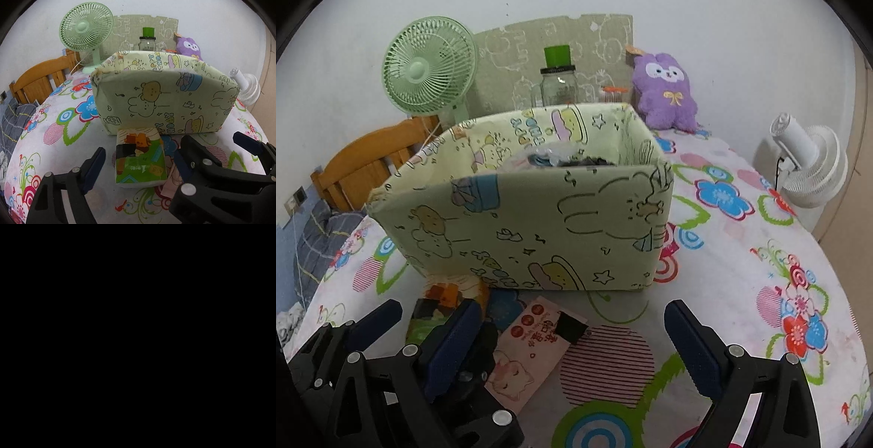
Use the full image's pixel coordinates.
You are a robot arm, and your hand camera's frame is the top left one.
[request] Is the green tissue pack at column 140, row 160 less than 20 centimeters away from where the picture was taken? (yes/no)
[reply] Yes.
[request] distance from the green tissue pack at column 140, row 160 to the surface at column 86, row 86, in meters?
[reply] 0.287 meters.
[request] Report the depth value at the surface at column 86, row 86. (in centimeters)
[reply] 28.9 centimeters.
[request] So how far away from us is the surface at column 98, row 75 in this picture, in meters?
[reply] 0.087 meters.
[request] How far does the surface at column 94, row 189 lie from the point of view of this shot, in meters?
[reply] 0.101 meters.
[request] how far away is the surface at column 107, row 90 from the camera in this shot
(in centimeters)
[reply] 9.5 centimeters.
